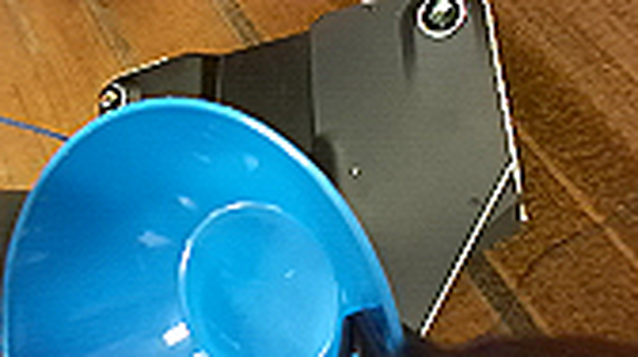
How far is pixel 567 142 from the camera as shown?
599 millimetres

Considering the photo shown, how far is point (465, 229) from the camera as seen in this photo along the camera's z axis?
36.2 cm

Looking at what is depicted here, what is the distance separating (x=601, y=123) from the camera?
1.920 feet

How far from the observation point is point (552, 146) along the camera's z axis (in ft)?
1.990

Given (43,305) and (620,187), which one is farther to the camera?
(620,187)

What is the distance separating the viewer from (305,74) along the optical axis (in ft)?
1.568

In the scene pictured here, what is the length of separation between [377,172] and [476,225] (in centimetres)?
12.1

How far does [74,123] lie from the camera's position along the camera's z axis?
101.9 cm

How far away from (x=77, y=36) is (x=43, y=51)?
15.1cm

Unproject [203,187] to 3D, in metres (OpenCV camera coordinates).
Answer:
(-0.059, 0.005, 0.176)

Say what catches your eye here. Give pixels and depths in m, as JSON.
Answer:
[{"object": "blue bowl", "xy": [191, 237], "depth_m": 0.191}]

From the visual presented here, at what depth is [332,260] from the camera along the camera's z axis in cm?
15.1

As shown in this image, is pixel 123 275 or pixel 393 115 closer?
pixel 123 275

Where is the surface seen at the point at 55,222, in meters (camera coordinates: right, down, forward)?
(-0.121, 0.020, 0.157)

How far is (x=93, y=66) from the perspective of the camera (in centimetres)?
100.2

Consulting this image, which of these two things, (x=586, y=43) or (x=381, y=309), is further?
(x=586, y=43)

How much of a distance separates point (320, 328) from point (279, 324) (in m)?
0.021

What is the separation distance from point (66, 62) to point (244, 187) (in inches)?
46.78
